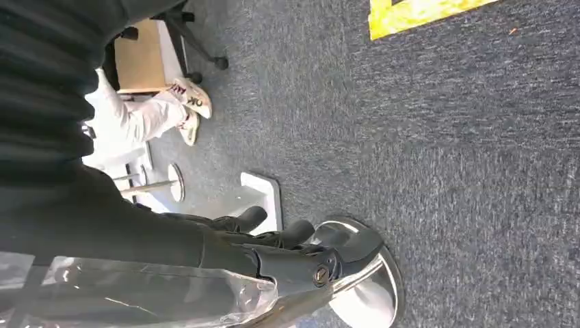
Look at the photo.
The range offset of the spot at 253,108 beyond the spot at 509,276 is 71.3 cm.
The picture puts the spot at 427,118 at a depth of 65.9 cm.
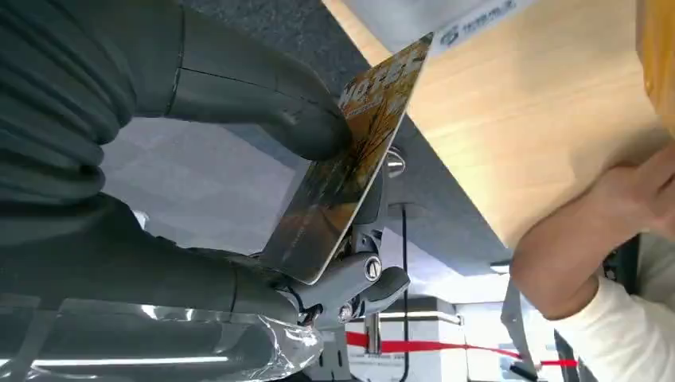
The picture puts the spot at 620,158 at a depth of 31.6 cm.
